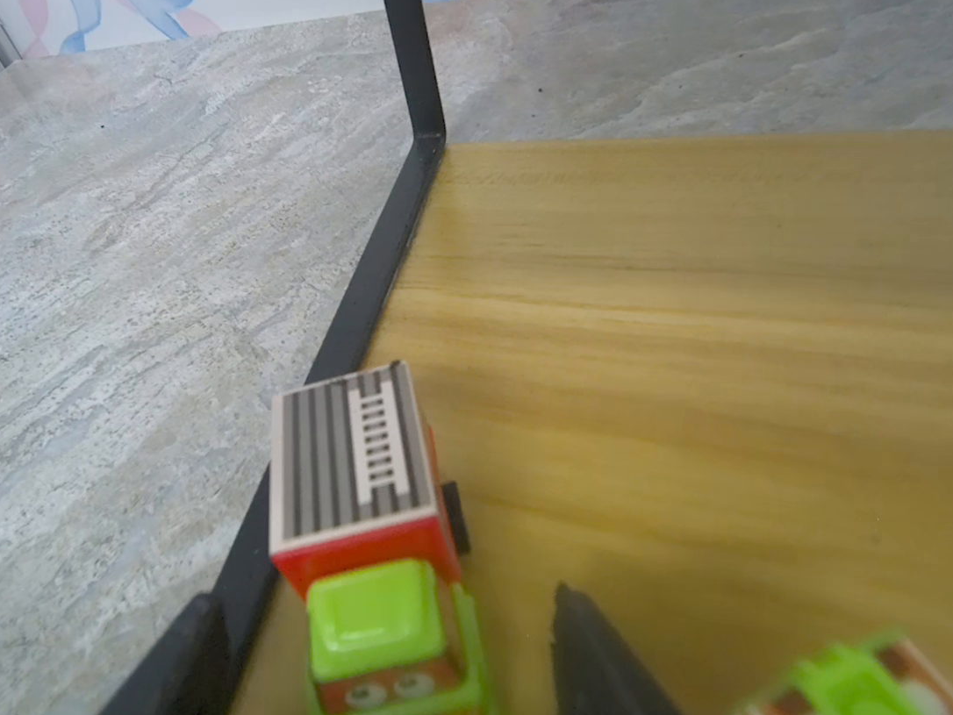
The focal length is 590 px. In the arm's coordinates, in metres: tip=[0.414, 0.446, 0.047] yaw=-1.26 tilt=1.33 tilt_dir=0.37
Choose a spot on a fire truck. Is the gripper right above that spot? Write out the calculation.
Fire truck: pixel (356, 467)
Going straight down, the gripper lands at: (381, 626)
Offset right in the image: about 0.003 m
Offset up in the image: about 0.007 m
Image right, in the arm's axes = (cos(yaw), sin(yaw)) = (cos(-1.26), sin(-1.26)) = (0.306, -0.952)
Image up, in the arm's axes = (-sin(yaw), cos(yaw)) = (0.952, 0.306)
Move = offset right * image right + offset up * image up = 0.003 * (0.306, -0.952) + 0.007 * (0.952, 0.306) = (0.008, -0.001) m
New position = tip + move = (0.414, 0.446) + (0.008, -0.001) = (0.422, 0.445) m
Distance to move = sqrt(0.008^2 + (-0.001)^2) = 0.008 m
Lined up (within 0.02 m)? 0.008 < 0.02, so yes
